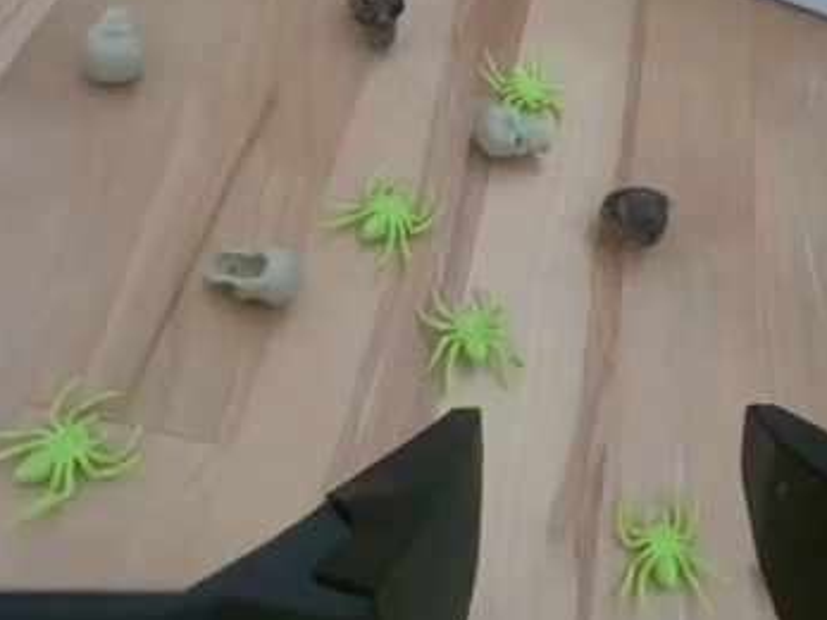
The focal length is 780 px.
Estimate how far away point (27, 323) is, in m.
0.186
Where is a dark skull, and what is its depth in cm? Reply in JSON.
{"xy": [635, 213], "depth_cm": 24.2}
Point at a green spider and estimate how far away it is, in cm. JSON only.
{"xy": [663, 552], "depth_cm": 20.3}
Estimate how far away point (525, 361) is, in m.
0.220
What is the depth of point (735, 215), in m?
0.272
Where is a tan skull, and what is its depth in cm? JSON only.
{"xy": [253, 270], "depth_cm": 20.0}
